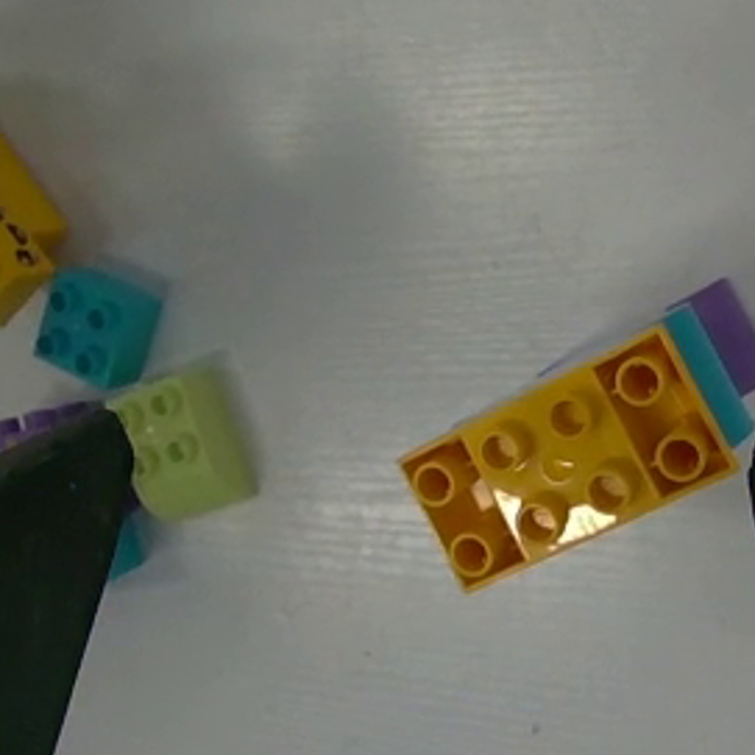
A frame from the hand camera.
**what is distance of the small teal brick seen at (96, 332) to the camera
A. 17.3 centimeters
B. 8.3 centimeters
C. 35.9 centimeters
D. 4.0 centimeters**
C

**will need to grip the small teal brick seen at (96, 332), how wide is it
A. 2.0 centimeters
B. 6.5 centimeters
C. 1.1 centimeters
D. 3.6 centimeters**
D

